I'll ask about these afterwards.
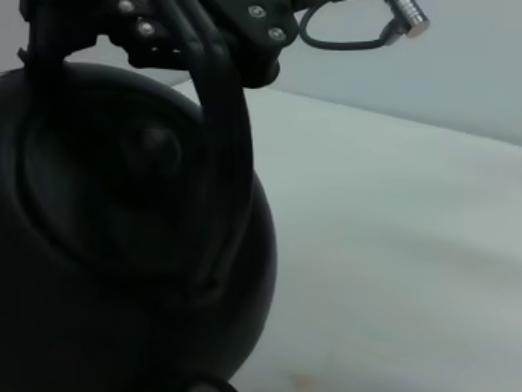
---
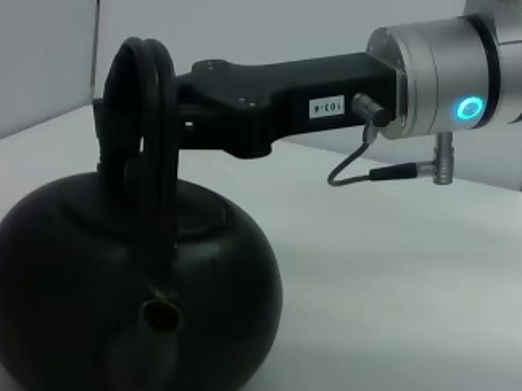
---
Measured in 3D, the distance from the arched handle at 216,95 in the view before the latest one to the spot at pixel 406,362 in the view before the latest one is 23.6 cm.
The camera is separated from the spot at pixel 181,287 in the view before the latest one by 27.1 cm.
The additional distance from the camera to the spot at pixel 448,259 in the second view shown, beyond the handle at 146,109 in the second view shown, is 27.5 cm.
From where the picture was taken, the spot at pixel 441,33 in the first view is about 82.1 cm away.
